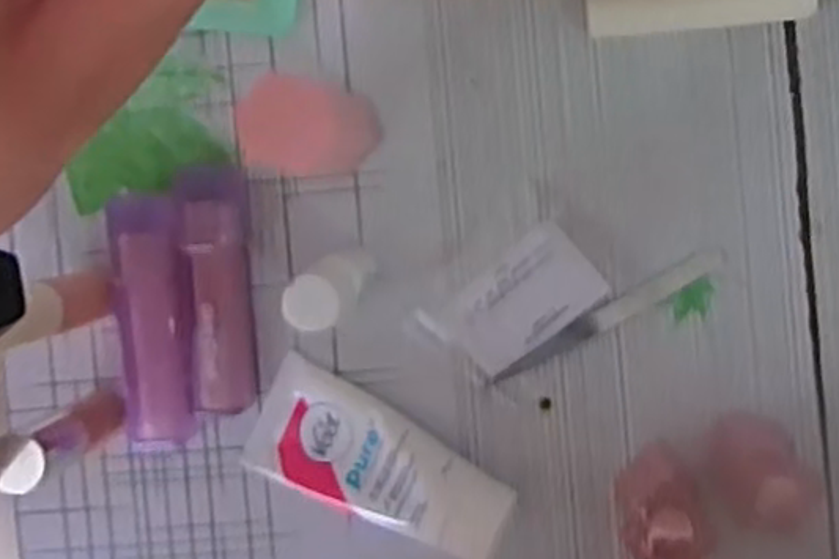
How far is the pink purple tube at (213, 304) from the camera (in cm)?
37.5
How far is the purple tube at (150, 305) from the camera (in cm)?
38.0
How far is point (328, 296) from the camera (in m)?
0.344
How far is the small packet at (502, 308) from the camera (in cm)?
38.1
